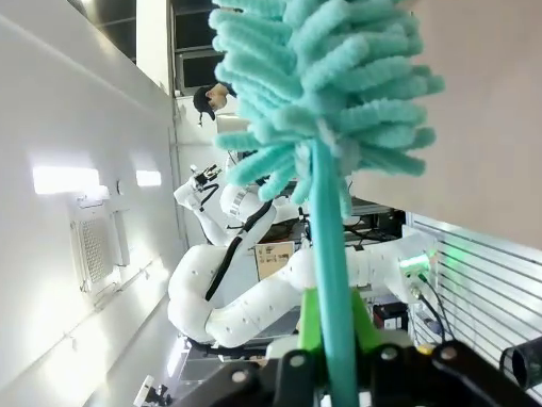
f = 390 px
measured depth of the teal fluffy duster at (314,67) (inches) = 4.8
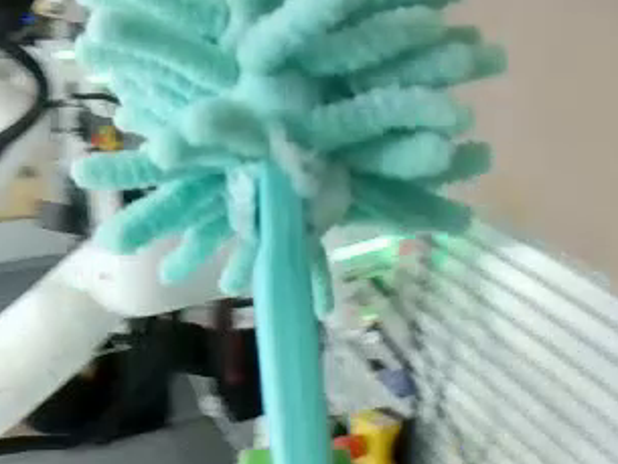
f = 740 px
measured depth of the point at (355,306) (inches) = 36.3
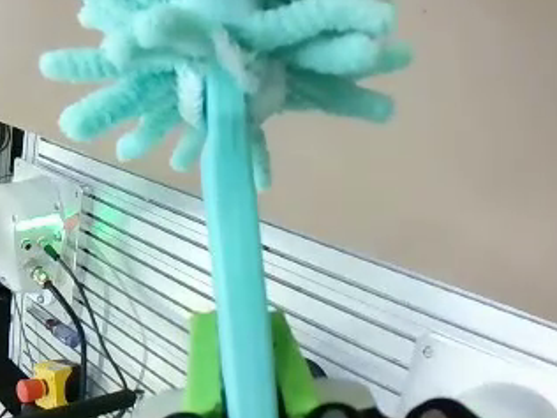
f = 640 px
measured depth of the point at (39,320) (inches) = 40.9
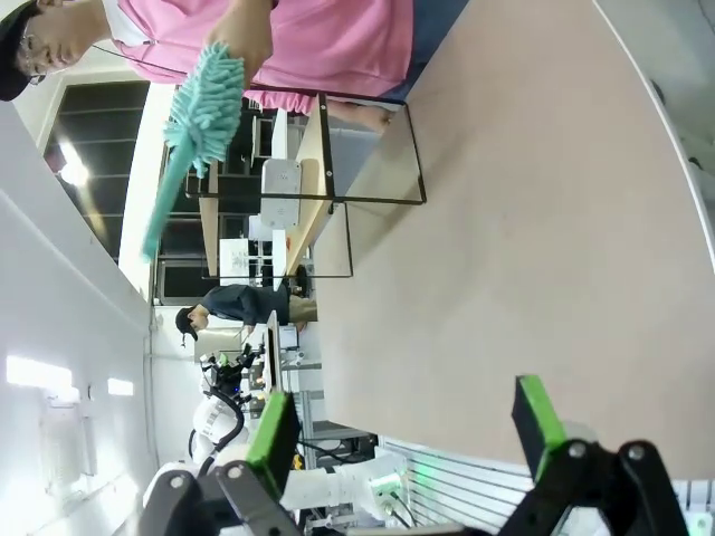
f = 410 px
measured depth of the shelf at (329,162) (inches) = 22.5
